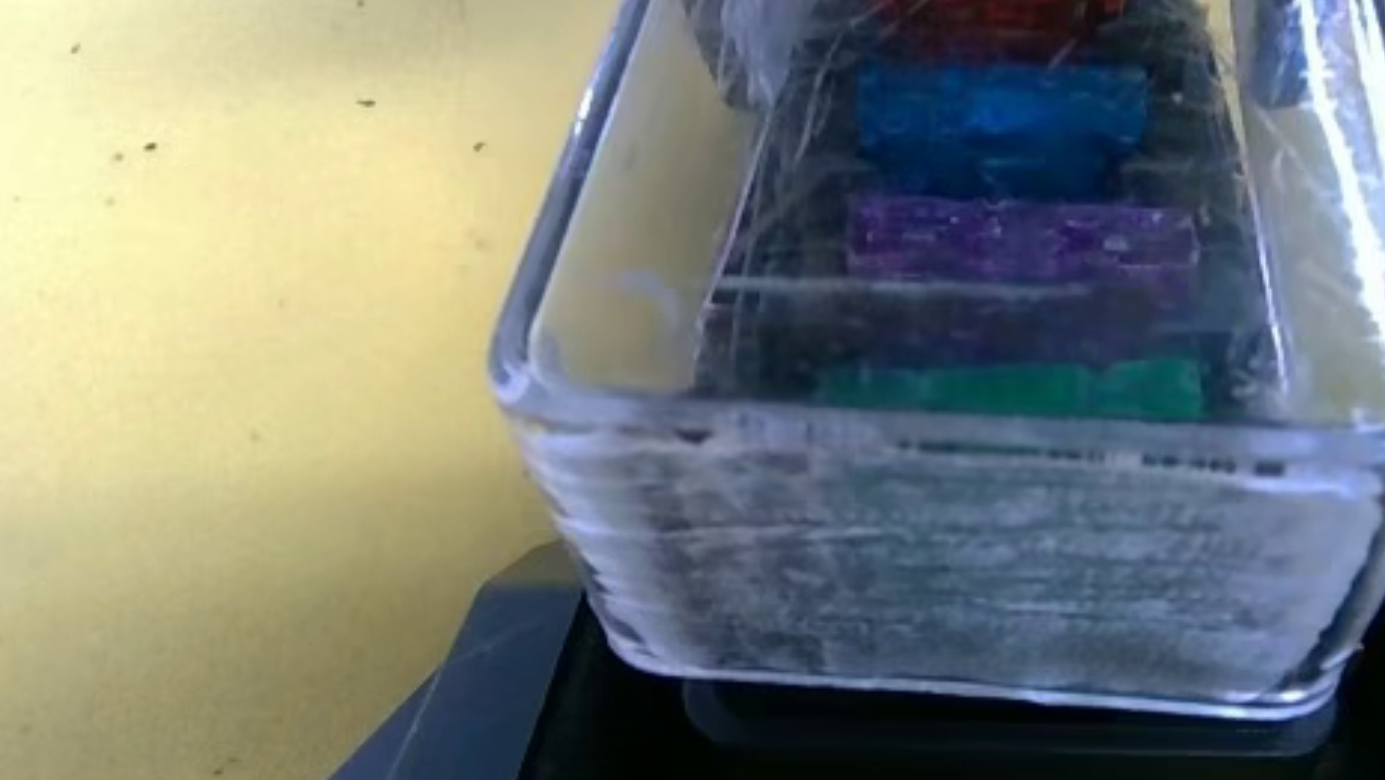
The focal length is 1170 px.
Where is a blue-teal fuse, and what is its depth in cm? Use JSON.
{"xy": [996, 129], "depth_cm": 8.8}
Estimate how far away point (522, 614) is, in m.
0.071
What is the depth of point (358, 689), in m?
0.094
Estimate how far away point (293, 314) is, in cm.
12.1
